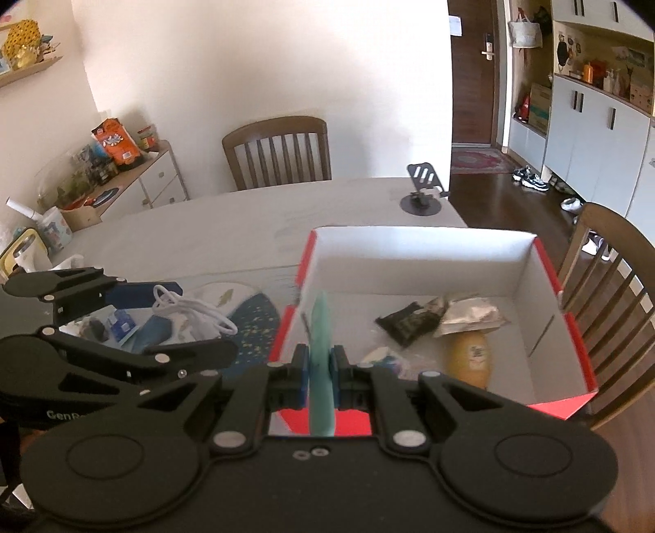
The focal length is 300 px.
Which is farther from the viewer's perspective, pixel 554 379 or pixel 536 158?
pixel 536 158

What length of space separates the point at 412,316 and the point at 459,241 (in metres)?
0.10

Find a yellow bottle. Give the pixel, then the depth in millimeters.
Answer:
[469,357], 272 millimeters

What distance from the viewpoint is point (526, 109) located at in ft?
6.19

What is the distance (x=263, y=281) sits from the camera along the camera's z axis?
469mm

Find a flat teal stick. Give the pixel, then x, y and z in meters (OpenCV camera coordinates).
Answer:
[321,328], at (0.000, 0.021, 0.135)

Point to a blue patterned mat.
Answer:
(254, 324)

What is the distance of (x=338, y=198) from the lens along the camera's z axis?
24.55 inches

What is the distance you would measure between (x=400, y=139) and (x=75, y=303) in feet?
4.38

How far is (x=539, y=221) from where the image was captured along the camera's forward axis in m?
1.67

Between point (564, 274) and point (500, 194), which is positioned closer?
point (564, 274)

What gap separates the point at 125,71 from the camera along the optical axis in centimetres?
91.4

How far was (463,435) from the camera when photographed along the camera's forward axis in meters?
0.05

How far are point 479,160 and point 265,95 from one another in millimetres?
2127

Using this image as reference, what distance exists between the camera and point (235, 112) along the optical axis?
3.703 ft

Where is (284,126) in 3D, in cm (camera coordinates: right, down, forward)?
(-14.8, -62.7, 112.9)

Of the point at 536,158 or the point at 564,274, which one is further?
the point at 536,158

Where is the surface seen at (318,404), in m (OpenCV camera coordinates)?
(-0.001, 0.049, 0.116)

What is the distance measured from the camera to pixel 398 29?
2.830 feet

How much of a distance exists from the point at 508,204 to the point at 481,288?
193.2 centimetres

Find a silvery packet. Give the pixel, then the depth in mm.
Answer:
(471,314), 302 mm

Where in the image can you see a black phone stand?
(424, 197)

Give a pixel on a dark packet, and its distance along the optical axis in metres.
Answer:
(409, 322), 0.336 metres
